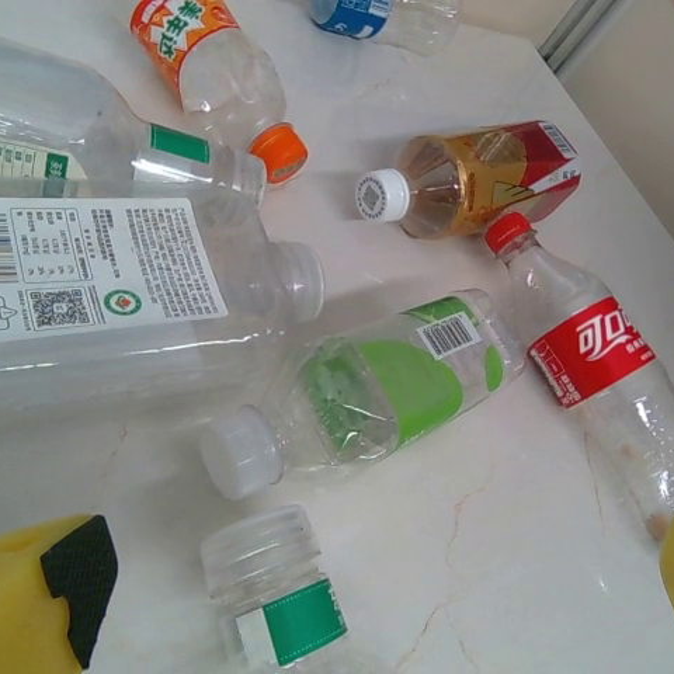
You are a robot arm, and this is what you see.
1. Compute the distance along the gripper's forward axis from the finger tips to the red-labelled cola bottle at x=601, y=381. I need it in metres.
0.206
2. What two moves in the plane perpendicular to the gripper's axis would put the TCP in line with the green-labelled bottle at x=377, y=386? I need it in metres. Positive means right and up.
[-0.003, -0.044]
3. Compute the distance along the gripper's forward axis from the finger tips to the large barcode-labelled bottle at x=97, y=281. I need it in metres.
0.117
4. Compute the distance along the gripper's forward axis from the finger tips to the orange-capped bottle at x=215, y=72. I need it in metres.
0.255
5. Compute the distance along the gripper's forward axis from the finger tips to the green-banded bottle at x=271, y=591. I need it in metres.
0.055
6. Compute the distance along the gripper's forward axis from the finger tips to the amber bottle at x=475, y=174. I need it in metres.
0.273
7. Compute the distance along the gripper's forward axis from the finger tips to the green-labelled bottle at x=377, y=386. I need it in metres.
0.124
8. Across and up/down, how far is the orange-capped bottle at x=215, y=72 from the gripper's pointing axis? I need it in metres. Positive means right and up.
[-0.090, 0.072]
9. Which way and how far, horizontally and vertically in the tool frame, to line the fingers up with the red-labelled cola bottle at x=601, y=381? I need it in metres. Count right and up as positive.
[0.126, -0.088]
